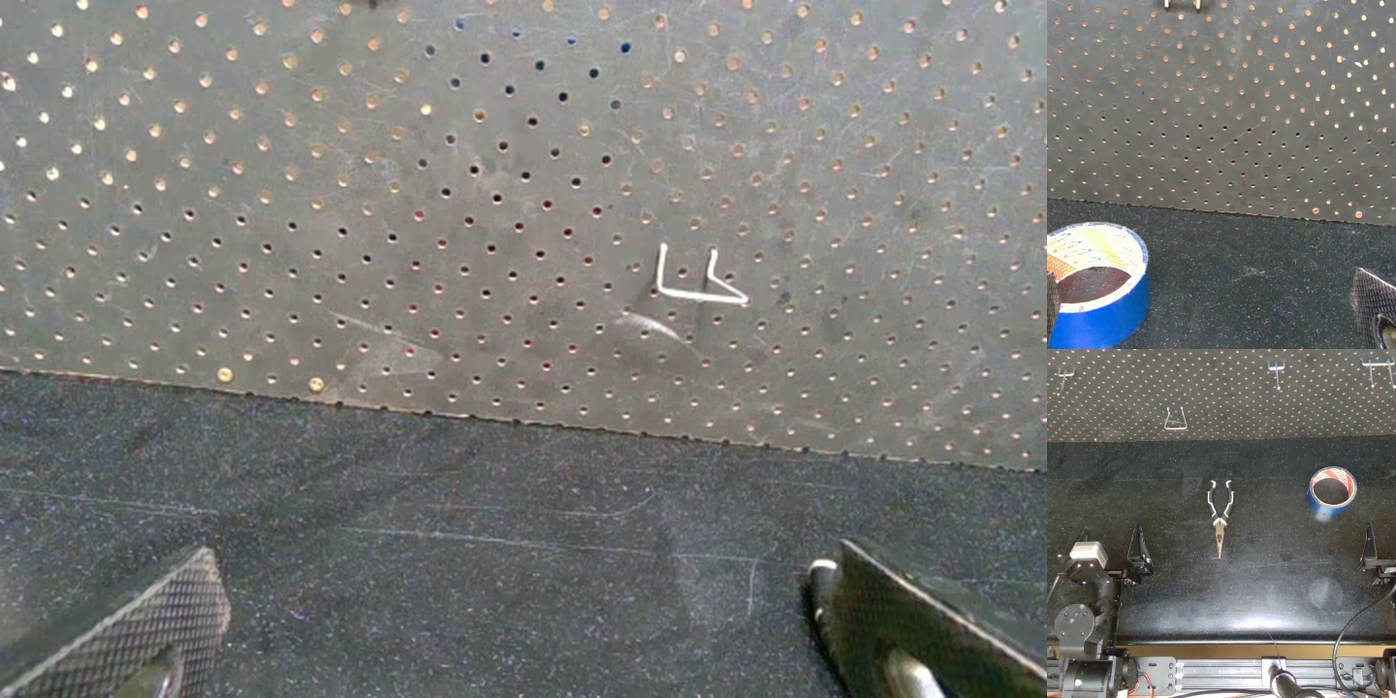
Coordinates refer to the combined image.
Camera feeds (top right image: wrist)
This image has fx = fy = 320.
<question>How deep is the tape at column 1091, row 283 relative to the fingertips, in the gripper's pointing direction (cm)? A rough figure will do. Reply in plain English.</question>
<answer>The along-axis distance from the fingertips to the tape at column 1091, row 283 works out to 11cm.</answer>
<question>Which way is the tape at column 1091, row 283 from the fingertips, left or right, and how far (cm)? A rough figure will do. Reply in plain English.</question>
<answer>To be in line with the tape at column 1091, row 283, the fingertips should slide 11cm to the left.</answer>
